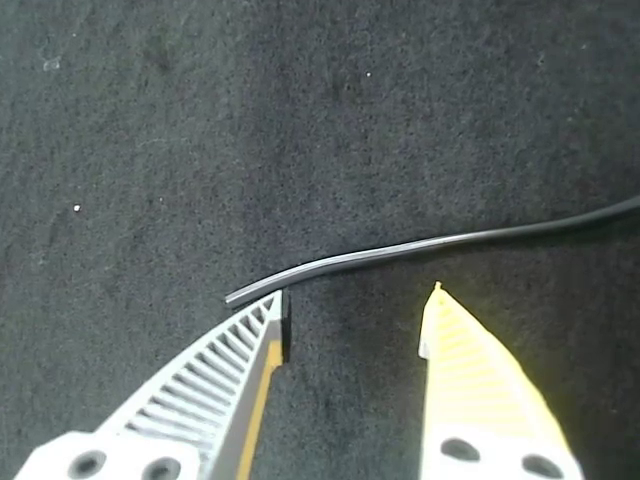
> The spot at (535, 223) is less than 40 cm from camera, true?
Yes.
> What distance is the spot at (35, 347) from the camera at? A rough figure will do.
24 cm.
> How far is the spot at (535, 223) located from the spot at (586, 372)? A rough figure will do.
5 cm.
